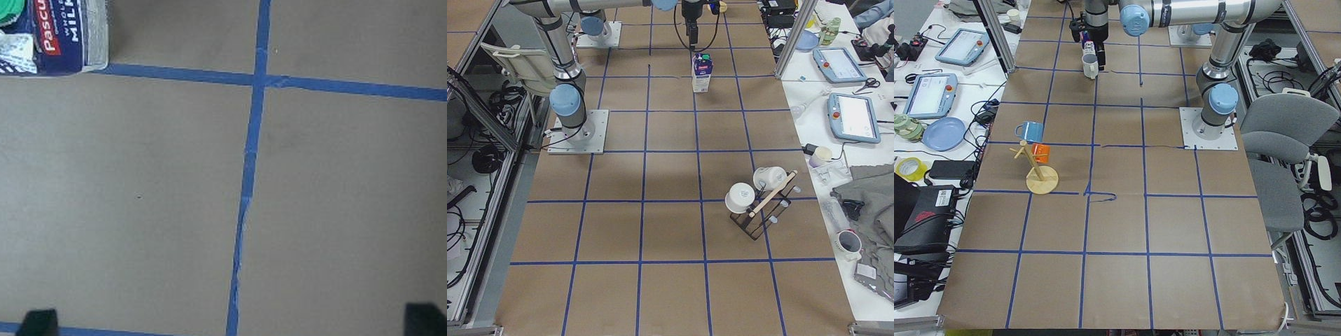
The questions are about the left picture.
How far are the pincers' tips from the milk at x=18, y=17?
0.189 metres
